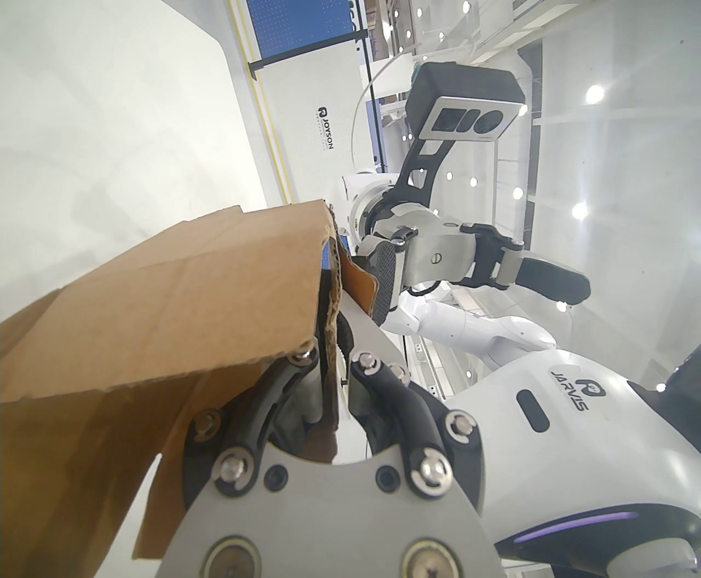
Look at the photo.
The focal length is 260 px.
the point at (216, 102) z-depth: 0.49 meters
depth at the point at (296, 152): 2.87 meters
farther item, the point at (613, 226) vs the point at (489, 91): the point at (613, 226)
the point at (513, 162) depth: 4.82 meters
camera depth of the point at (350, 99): 2.57 meters
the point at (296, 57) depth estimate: 2.44 meters
